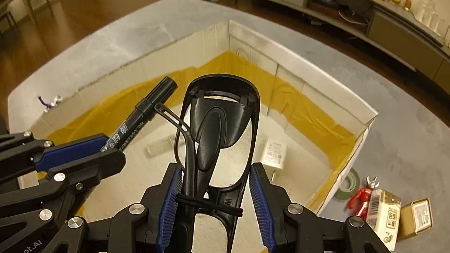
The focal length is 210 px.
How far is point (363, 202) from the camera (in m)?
0.197
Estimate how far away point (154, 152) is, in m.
0.266
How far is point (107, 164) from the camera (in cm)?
11.5
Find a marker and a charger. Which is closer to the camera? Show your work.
Marker: at (144, 117), depth ≈ 13.8 cm
Charger: at (275, 153), depth ≈ 24.3 cm
Compare the depths: 13.8 < 24.3
Closer: marker
